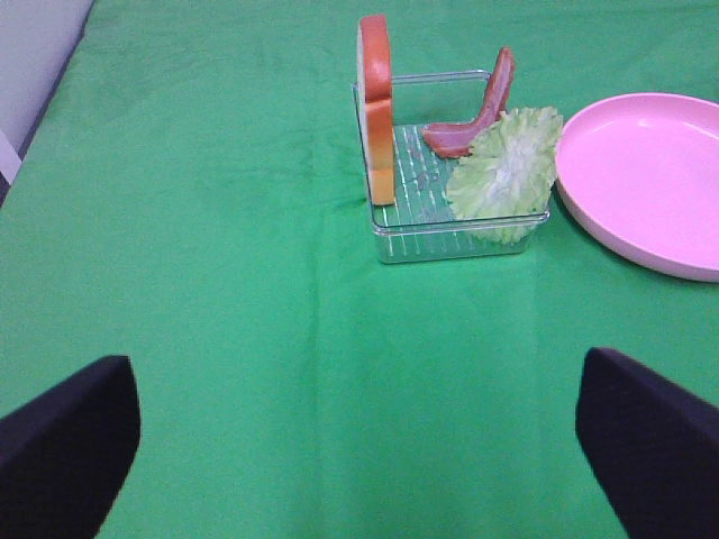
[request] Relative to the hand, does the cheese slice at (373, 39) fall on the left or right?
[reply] right
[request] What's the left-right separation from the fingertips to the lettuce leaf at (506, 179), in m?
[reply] 0.129 m right
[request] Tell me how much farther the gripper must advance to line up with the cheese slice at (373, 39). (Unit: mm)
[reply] about 320 mm
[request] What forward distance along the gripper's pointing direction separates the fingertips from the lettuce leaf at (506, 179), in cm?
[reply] about 34.9 cm
